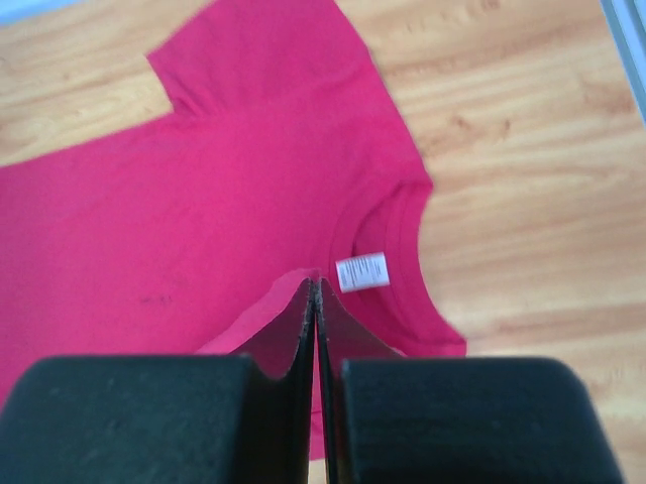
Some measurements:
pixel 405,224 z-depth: 33.9 centimeters.
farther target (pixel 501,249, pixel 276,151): Pixel 276,151.
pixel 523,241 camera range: 32.0 centimeters.
